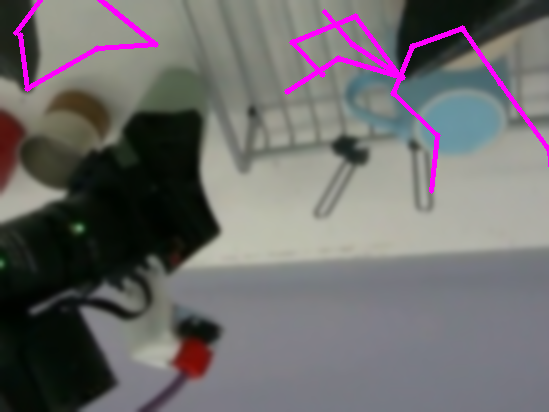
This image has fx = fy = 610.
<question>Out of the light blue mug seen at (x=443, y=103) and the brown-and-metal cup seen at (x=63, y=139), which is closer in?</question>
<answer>the light blue mug</answer>
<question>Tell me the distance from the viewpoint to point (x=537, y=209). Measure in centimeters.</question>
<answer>66.6 centimetres</answer>
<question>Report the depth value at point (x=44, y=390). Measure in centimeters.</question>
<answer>31.9 centimetres</answer>
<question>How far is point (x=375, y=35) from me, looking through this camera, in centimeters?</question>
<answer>53.1 centimetres</answer>
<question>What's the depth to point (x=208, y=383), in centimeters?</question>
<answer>70.6 centimetres</answer>
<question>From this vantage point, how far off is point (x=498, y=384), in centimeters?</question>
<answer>63.6 centimetres</answer>
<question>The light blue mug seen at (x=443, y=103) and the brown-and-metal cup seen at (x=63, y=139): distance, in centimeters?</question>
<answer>33.8 centimetres</answer>
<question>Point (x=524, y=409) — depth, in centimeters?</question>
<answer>61.4 centimetres</answer>
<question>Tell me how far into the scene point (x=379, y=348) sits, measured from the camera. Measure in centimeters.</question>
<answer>68.9 centimetres</answer>
